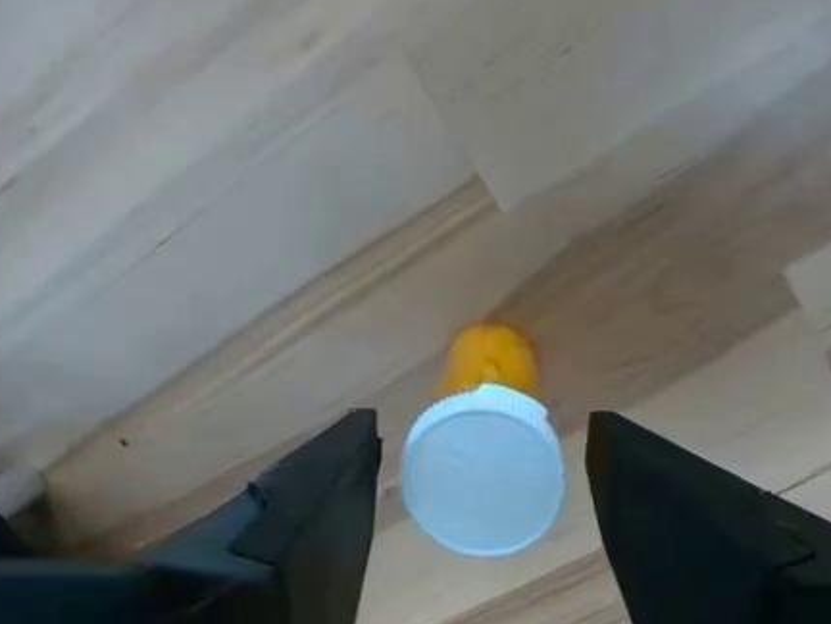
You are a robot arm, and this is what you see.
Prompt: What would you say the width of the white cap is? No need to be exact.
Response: 1 inch.

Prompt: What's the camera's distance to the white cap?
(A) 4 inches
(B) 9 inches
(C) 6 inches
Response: A

